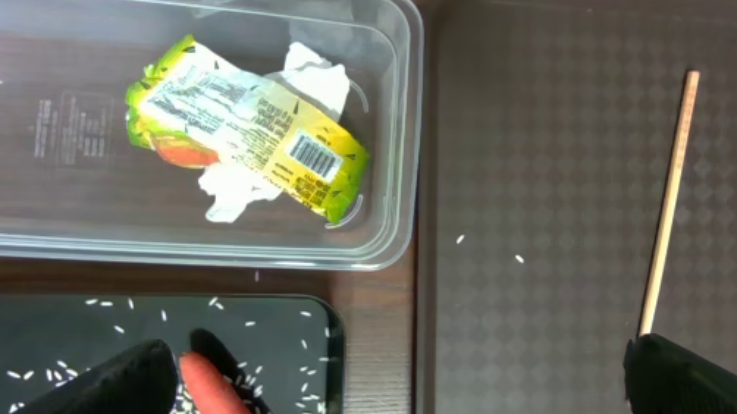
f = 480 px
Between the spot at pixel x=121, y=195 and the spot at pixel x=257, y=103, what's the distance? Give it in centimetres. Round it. Roughly 11 centimetres.
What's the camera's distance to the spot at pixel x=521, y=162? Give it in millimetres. Estimated at 322 millimetres.
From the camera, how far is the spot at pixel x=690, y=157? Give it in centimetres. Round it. Roughly 33 centimetres from the viewpoint.
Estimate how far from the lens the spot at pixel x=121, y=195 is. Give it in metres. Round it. Estimated at 0.30 metres.
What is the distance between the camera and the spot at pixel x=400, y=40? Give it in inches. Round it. 9 inches.
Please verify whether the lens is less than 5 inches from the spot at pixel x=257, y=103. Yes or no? No.
